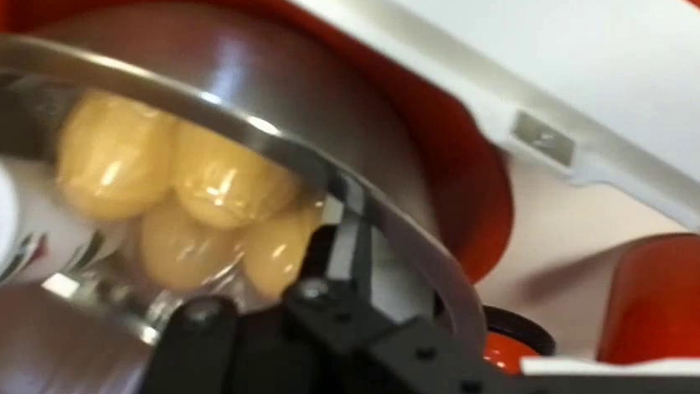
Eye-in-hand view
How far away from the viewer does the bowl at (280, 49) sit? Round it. 18 cm.
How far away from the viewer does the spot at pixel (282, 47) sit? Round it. 18 cm.
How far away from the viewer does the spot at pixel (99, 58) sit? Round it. 15 cm.
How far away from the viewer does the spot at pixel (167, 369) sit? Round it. 10 cm.
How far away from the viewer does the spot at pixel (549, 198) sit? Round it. 24 cm.
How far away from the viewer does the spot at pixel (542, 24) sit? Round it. 16 cm.
